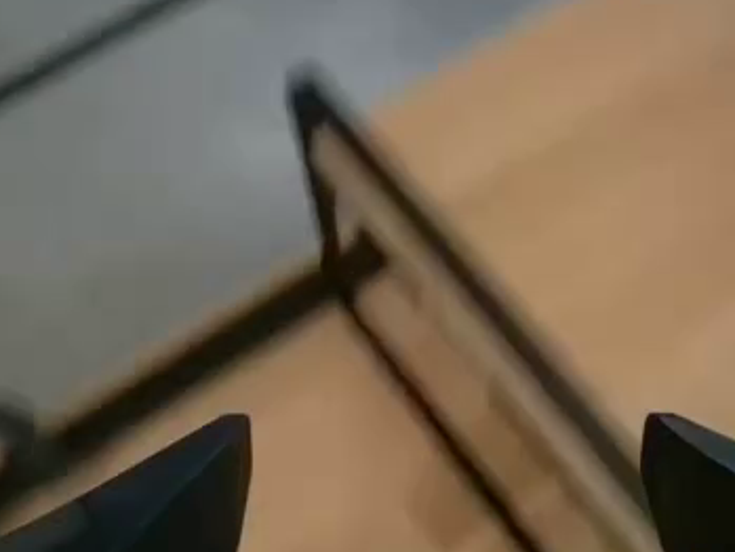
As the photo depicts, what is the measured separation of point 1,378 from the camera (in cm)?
120.8

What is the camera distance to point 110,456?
14.08 inches

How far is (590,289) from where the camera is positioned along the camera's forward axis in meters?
0.39

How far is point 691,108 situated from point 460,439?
26.6 centimetres

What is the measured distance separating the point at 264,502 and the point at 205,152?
1143mm

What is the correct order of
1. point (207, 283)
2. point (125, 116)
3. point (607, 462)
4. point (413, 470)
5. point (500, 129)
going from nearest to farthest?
point (607, 462)
point (413, 470)
point (500, 129)
point (207, 283)
point (125, 116)

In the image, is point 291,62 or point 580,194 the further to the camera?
point 291,62

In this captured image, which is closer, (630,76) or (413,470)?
(413,470)

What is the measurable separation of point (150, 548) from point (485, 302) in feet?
0.58

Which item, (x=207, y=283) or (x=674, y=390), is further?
(x=207, y=283)

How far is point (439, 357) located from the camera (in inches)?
14.95

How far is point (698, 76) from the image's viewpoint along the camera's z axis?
0.45 metres

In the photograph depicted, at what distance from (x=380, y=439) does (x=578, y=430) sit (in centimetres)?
16.4

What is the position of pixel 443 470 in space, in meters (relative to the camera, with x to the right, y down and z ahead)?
(0.040, 0.102, 0.351)

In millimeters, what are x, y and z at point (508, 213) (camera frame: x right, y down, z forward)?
(86, -37, 417)

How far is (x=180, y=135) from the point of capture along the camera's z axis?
1422mm

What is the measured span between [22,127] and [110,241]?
36.8 centimetres

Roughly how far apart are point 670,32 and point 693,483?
0.46m

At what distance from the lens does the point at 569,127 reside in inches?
17.41

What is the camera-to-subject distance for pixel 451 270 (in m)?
0.24

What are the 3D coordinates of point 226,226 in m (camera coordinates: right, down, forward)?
(-0.269, -0.093, 1.316)

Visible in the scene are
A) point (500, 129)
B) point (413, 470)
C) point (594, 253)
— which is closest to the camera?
point (413, 470)

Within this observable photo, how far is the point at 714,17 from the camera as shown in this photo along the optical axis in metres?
0.47
